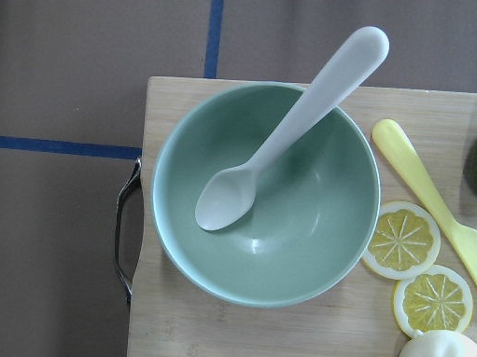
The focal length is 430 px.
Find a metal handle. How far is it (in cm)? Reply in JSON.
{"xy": [133, 182], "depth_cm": 34.9}
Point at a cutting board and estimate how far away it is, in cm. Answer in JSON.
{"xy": [331, 347], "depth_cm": 32.8}
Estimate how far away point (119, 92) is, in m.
0.35
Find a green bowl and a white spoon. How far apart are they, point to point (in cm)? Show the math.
Green bowl: pixel (304, 235), depth ≈ 29.8 cm
White spoon: pixel (227, 196), depth ≈ 29.8 cm
Offset across the image ≈ 6.0 cm
Depth offset = 29.8 − 29.8 = 0.0 cm
Straight-line distance = √(offset across the image² + depth offset²) = √(6.0² + 0.0²) = 6.0 cm
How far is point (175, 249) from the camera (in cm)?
27.0
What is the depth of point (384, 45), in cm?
22.6
